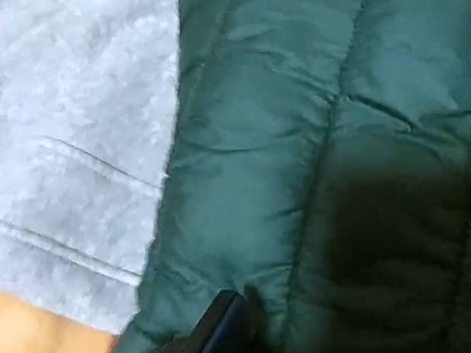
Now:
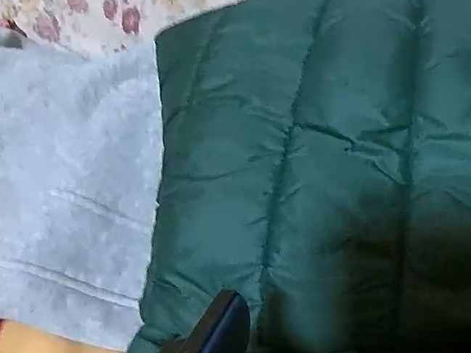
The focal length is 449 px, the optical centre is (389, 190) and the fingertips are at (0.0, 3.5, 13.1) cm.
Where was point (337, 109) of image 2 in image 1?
[395, 81]
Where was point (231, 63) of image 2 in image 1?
[266, 10]
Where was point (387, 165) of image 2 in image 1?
[451, 158]
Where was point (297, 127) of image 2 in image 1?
[345, 98]
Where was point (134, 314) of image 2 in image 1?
[129, 293]
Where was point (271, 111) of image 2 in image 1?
[313, 75]
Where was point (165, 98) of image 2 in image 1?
[184, 42]
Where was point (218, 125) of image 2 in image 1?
[245, 86]
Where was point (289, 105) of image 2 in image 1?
[335, 69]
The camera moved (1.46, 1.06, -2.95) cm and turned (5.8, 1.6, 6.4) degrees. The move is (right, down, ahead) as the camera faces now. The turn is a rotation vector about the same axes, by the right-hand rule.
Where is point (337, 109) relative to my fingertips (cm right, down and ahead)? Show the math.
In image 1: (395, 81)
Lens distortion: small
Corrected for the turn = (395, 81) rotated by (-5.8, -1.6, -6.4) degrees = (373, 129)
Parallax in x = 373 - 337 = 36 px
Pixels from centre = 373 - 389 = -16 px
Depth = (focal length * move right - pixels from centre * move ahead) / parallax = (449 * 1.46 - (-16) * (-2.95)) / 36 = (655.54 - 47.2) / 36 = 608.34 / 36 = 16.9 cm
Right of the camera = (x - centre x) * depth / focal length = (337 - 389) * 16.9 / 449 = -2.0 cm
Down from the camera = (y - centre y) * depth / focal length = (109 - 190) * 16.9 / 449 = -3.0 cm
From the fingertips = (right, down, depth) - fingertips = (-2.0, -3.0, 16.9) - (0.0, 3.5, 13.1) = (-2.0, -6.5, 3.8) cm
If I closed now, would that point be between the fingertips? no
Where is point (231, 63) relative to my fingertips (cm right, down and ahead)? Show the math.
In image 1: (266, 10)
Lens distortion: too large to triangulate
Estimated depth: about 18.3 cm
Right of the camera: about -6.9 cm
Down from the camera: about -5.6 cm
From the fingertips = (right, down, depth) - fingertips = (-6.9, -5.6, 18.3) - (0.0, 3.5, 13.1) = (-6.9, -9.1, 5.2) cm
If I closed now, would that point be between the fingertips? no
